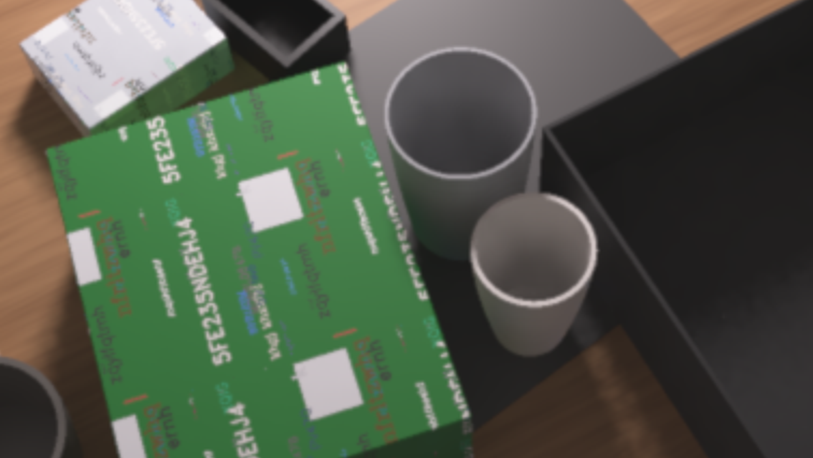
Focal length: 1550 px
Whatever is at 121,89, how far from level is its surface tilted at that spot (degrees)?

1 degree

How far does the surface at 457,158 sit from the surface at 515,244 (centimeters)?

9.5 cm

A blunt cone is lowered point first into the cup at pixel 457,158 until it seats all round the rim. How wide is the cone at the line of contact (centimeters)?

7.7 cm

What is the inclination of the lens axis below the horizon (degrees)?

64 degrees

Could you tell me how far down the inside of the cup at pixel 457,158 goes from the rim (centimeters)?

11.2 cm

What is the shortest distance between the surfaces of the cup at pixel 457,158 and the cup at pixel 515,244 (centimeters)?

0.8 cm

